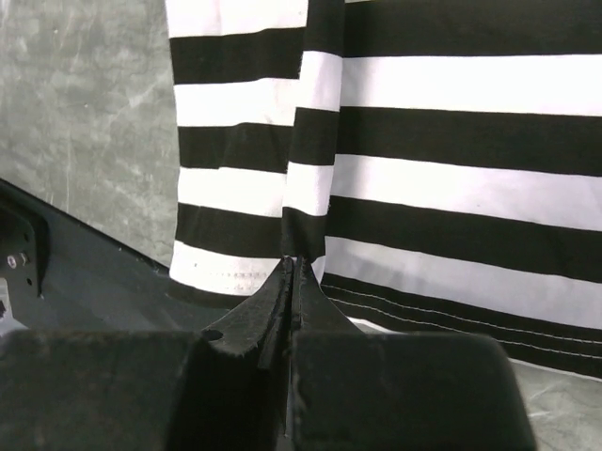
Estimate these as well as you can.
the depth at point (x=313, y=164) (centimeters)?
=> Approx. 14.6 centimeters.
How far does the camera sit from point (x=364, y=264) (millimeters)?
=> Approx. 167 millimeters.
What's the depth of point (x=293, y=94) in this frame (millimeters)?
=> Approx. 156 millimeters.
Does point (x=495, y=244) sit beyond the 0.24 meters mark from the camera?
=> No.
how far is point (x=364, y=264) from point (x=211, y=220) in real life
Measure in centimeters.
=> Approx. 8.0 centimeters.
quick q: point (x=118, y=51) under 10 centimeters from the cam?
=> No.
